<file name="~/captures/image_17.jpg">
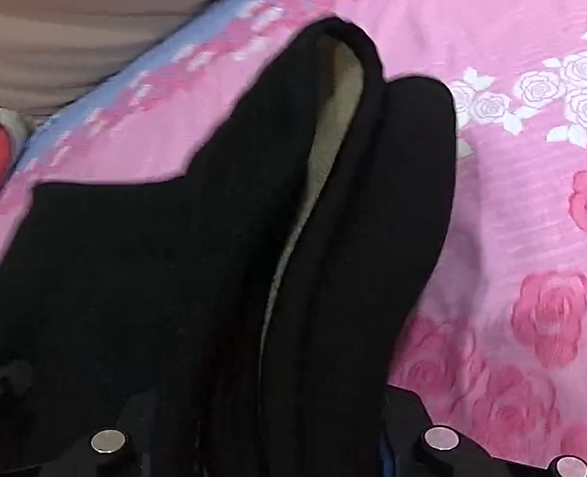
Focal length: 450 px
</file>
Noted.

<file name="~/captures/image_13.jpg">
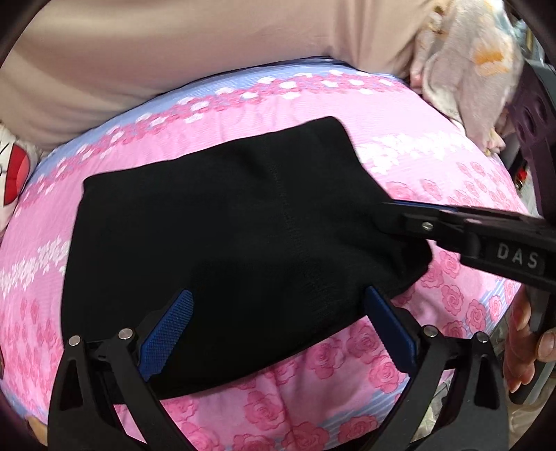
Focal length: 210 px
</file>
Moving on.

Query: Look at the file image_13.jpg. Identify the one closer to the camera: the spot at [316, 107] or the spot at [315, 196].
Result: The spot at [315, 196]
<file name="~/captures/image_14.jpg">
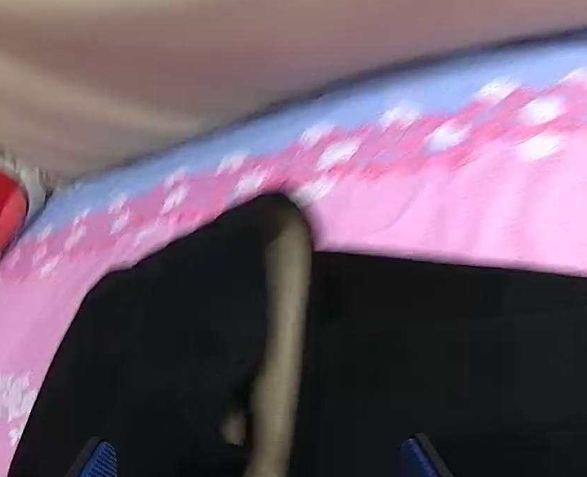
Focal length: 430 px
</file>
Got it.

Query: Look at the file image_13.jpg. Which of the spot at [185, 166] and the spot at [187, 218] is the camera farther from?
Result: The spot at [185, 166]
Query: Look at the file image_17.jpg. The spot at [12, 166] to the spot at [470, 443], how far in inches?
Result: 36.9 in
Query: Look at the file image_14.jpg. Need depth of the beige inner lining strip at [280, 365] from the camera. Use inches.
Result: 7.6 in
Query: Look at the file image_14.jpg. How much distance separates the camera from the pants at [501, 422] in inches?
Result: 5.5 in
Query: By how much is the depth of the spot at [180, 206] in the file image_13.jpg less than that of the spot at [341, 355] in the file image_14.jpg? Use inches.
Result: 1.7 in
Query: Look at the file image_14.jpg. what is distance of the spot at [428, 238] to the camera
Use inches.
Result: 9.6 in
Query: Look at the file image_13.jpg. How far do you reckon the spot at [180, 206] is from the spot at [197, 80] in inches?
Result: 18.1 in
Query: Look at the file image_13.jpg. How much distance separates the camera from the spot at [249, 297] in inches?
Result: 4.9 in
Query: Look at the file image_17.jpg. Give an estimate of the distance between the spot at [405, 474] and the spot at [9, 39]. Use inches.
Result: 29.3 in
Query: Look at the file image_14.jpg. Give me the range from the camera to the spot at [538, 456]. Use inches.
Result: 4.9 in
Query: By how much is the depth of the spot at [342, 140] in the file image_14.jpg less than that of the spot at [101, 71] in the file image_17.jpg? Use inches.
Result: 9.9 in
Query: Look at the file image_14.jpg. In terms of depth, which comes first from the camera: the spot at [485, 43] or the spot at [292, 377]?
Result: The spot at [292, 377]
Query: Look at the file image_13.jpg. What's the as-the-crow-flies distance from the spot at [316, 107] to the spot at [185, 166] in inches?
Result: 10.6 in
